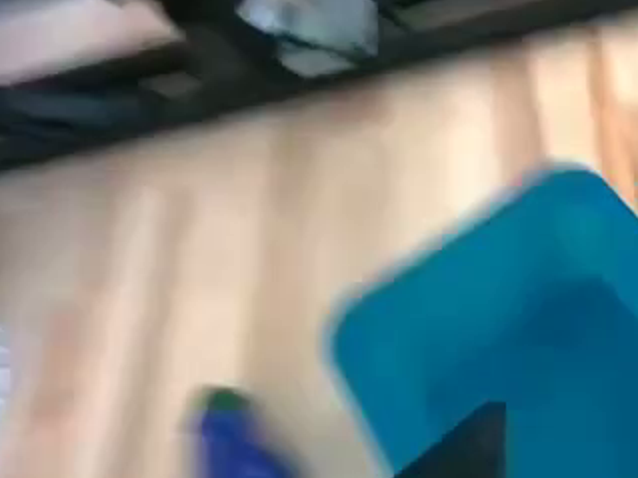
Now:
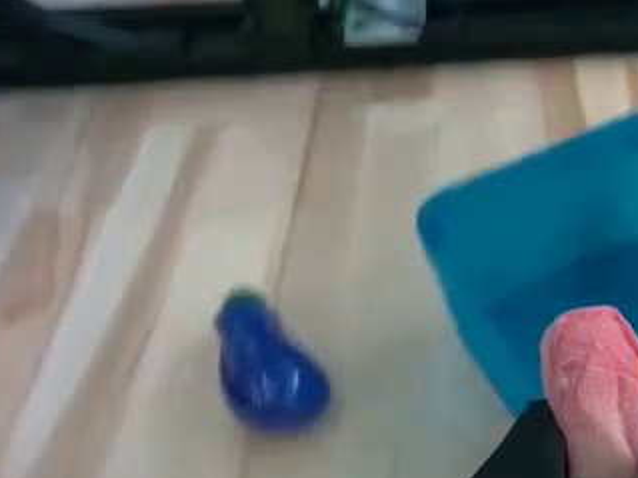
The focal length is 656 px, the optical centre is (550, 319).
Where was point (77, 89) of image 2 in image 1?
[66, 160]
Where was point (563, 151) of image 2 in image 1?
[475, 232]
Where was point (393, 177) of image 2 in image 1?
[351, 226]
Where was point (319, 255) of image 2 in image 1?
[288, 327]
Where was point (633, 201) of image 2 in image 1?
[575, 245]
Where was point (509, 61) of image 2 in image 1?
[462, 56]
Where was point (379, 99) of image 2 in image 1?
[334, 129]
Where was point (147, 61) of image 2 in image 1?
[115, 126]
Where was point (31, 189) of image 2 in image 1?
[43, 281]
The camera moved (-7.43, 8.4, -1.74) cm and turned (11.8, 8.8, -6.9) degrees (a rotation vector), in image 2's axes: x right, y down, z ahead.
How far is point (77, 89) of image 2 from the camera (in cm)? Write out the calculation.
In image 1: (66, 160)
Lens distortion: too large to triangulate
Estimated depth ≈ 41.1 cm
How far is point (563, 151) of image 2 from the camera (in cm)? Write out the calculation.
In image 1: (475, 232)
Lens distortion: small
Without the rotation = (475, 232) rotated by (-11.8, -8.8, 6.9) degrees = (374, 352)
Shift in y = 352 − 151 = 201 px
Pixels from centre = 352 − 319 = 33 px
Depth = (focal length × move down − pixels from centre × move ahead) / shift = (656 × 8.4 − 33 × (-1.74)) / 201 = (5510.4 − (-57.42)) / 201 = 5567.82 / 201 = 27.7 cm
